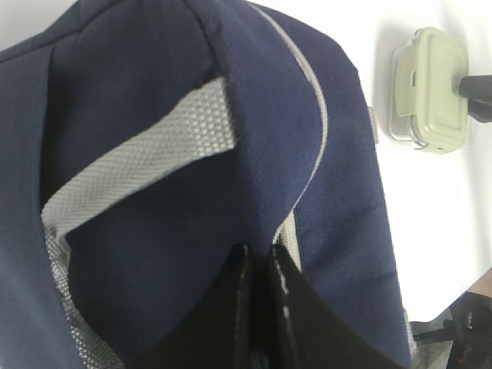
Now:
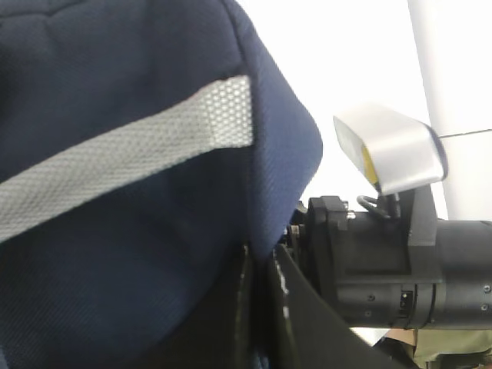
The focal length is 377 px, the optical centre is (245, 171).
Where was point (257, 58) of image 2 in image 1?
moved
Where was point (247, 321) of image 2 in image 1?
on the gripper
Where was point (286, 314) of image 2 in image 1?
on the gripper
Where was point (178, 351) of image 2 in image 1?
on the gripper
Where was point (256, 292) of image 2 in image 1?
on the gripper
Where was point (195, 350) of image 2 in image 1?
on the gripper
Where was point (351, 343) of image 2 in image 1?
on the gripper
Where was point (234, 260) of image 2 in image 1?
on the gripper
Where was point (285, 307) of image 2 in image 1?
on the gripper
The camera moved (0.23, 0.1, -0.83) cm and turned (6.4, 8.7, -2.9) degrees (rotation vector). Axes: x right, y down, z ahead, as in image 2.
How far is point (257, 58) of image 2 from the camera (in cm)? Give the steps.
In image 1: it moved, so can't triangulate
Estimated depth ≈ 9.6 cm
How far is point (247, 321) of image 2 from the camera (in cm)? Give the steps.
In image 1: it moves with the camera, so can't triangulate
Estimated depth ≈ 8.1 cm
